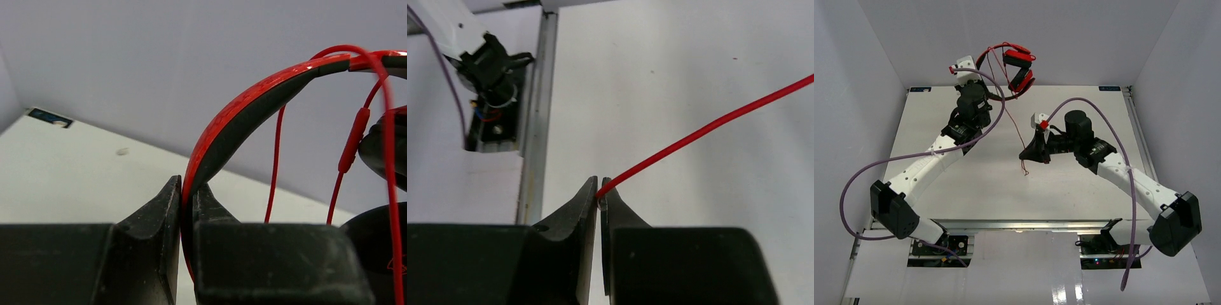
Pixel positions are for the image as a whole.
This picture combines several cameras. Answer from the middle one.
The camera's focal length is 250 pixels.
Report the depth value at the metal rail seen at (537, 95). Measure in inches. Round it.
20 inches
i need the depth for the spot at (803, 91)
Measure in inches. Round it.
17 inches
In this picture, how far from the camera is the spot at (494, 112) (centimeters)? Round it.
49 centimeters
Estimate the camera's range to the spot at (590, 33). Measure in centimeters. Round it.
57 centimeters
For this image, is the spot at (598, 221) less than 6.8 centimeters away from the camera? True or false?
false
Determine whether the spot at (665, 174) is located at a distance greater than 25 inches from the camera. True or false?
false
